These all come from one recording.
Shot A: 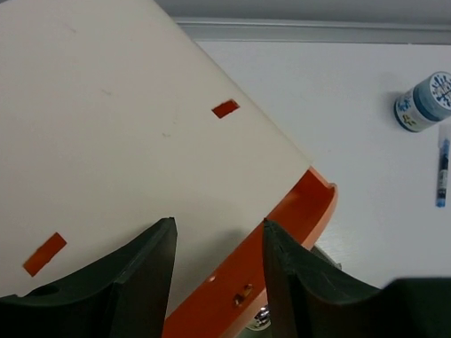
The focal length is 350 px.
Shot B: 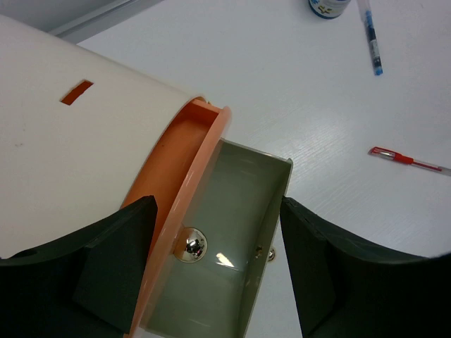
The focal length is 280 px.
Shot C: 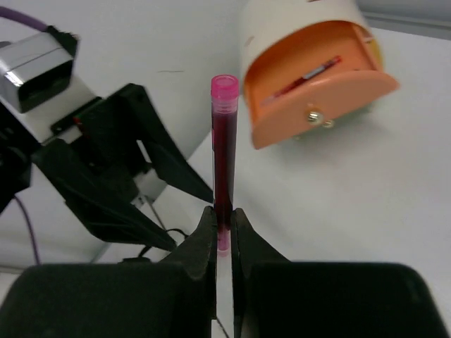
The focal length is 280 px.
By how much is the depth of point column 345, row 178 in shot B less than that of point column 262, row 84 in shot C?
73 mm.

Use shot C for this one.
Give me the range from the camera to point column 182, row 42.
~723 mm.

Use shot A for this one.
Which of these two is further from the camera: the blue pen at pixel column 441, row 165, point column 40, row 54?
The blue pen at pixel column 441, row 165.

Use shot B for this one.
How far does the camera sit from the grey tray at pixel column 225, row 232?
~384 mm.

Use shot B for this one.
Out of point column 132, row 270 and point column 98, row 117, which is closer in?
Point column 132, row 270.

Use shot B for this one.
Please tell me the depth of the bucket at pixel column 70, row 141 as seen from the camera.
~144 mm.

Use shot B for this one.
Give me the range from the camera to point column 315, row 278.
~92 mm.

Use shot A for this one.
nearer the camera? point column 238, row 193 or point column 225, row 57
Point column 238, row 193.

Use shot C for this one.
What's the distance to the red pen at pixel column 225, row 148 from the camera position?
~108 mm.

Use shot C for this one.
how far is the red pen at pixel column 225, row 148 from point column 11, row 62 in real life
~150 mm.

